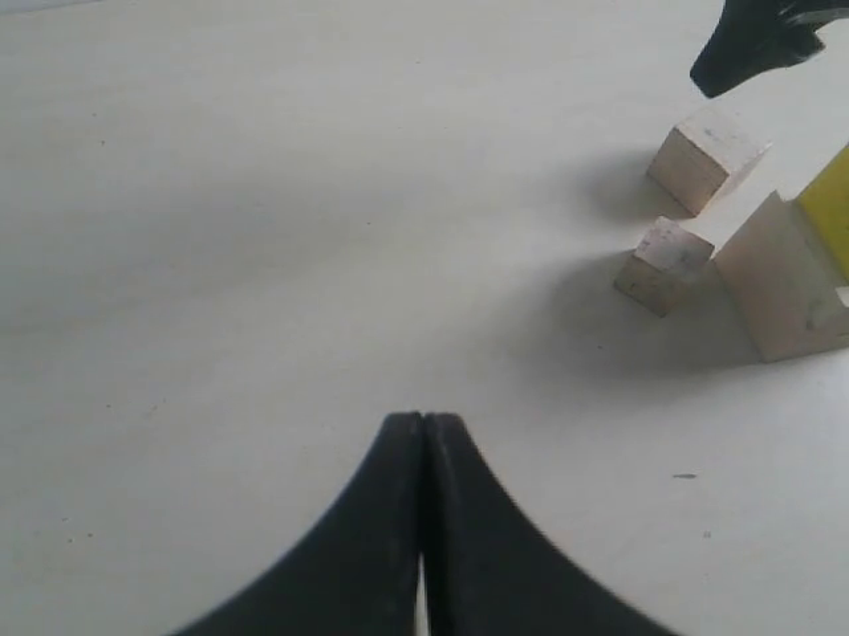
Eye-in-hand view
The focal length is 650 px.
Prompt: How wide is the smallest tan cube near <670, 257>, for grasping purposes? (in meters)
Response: 0.038 m

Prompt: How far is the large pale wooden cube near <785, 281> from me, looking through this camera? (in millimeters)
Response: 388 mm

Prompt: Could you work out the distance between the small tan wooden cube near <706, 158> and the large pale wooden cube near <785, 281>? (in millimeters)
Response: 98 mm

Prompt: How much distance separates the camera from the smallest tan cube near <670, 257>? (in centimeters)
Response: 40.3 cm

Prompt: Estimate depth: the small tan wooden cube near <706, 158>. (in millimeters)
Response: 435 mm

